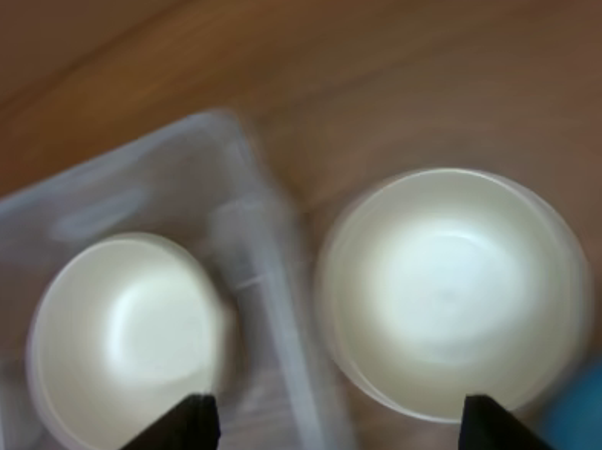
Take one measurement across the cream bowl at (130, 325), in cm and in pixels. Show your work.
Physical span ≈ 16.5 cm
Opposite edges: (30, 392), (211, 283)
Span in the image = √((211 - 30)² + (392 - 283)²) = 211 px
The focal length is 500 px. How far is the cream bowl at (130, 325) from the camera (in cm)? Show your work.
Depth = focal length · physical span / span in the image = 500 · 16.5 / 211 = 39.1 cm
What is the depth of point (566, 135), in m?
0.385
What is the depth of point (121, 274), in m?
0.424
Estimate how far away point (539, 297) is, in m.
0.369
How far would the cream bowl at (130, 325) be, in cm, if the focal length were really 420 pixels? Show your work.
Depth = focal length · physical span / span in the image = 420 · 16.5 / 211 = 32.8 cm
